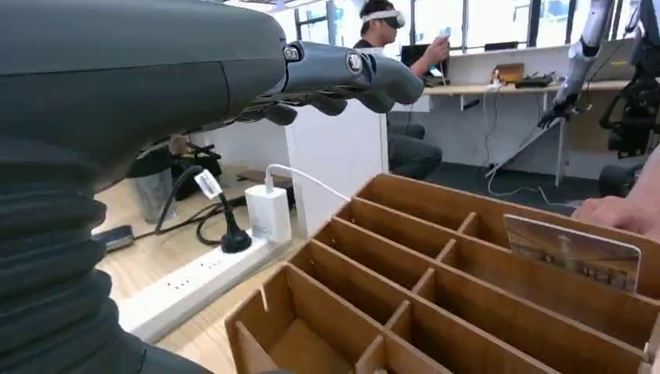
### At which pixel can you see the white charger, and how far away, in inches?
267,213, 16 inches

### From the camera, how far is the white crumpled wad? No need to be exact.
I'd need a view that shows the white crumpled wad, and this one doesn't.

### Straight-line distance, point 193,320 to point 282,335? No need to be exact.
From point 193,320 to point 282,335 it is 5 inches.

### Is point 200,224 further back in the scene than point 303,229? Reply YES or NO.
YES

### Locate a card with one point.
572,251

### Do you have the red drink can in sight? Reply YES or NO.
NO

